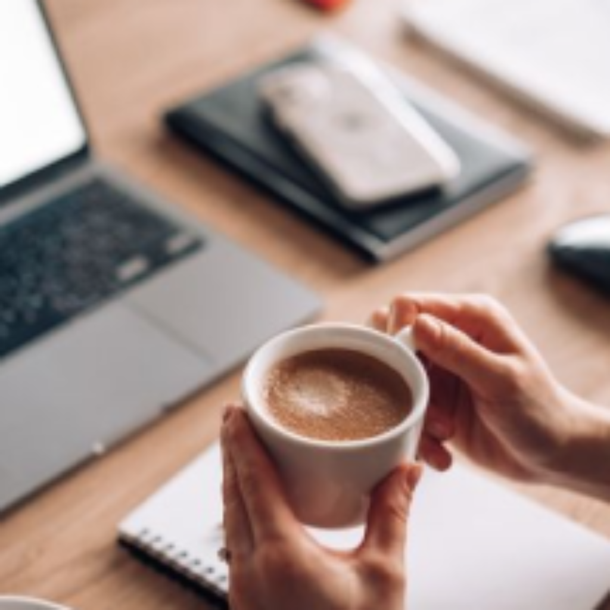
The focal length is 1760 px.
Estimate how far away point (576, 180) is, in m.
1.170
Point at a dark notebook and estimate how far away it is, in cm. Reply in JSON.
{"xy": [304, 189], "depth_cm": 112.1}
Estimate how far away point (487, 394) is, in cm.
87.0
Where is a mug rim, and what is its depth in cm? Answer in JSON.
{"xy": [338, 445], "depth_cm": 76.6}
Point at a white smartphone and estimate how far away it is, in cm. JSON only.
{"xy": [358, 133], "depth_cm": 114.0}
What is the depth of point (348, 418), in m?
0.798
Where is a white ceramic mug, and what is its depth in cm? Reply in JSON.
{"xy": [335, 463], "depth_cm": 77.2}
